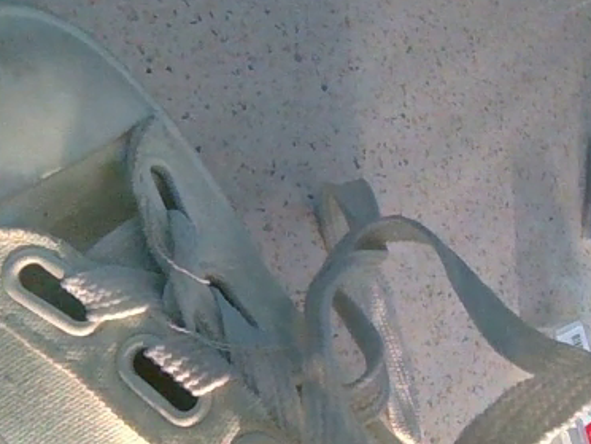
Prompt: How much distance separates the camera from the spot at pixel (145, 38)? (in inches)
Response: about 9.1 inches

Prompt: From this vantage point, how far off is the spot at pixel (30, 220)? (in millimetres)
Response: about 138 millimetres

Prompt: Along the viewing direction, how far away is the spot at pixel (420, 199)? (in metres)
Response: about 0.302 metres

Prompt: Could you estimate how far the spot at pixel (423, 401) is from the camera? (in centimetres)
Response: about 26.7 centimetres

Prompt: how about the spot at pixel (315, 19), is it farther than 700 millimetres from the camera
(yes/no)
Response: no

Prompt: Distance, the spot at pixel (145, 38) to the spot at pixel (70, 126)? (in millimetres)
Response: about 94 millimetres

